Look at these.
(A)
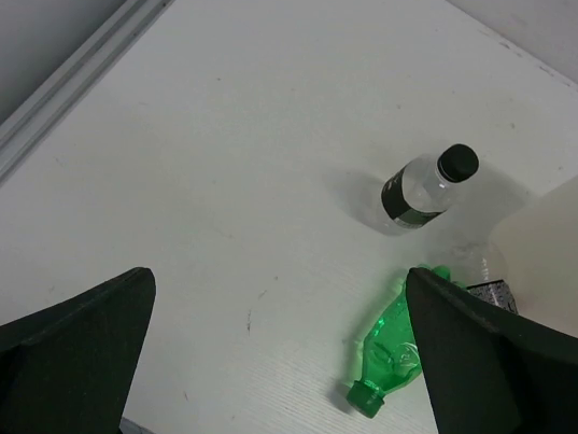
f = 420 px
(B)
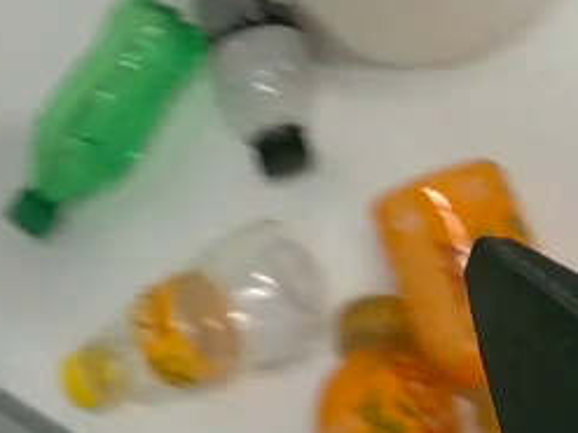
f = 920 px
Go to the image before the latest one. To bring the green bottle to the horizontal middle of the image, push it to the left.
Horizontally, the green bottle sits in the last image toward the left.
